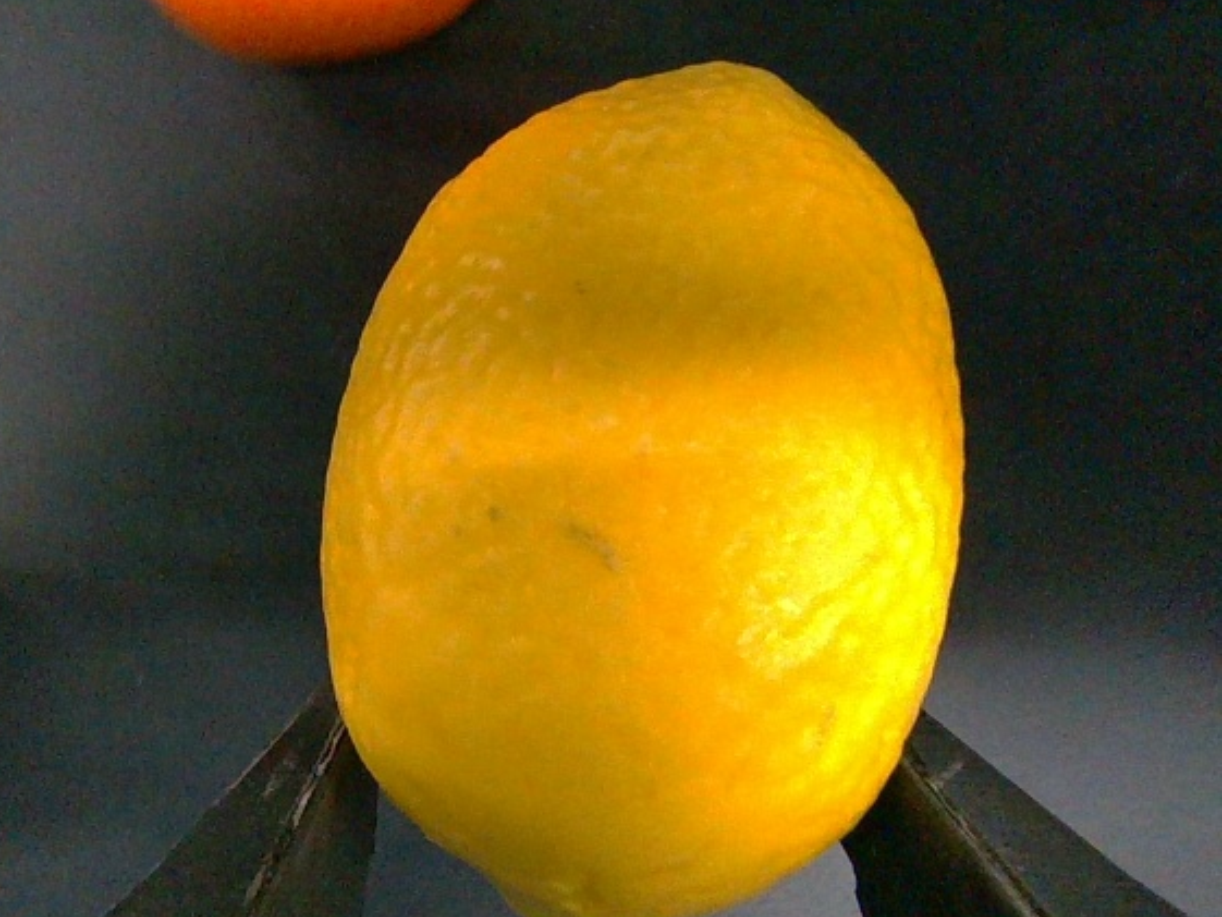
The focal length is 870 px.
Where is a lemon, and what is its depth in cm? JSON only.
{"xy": [643, 515], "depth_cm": 6.2}
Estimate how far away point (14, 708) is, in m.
0.210
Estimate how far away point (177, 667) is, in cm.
20.7
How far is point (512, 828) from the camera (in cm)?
6.5
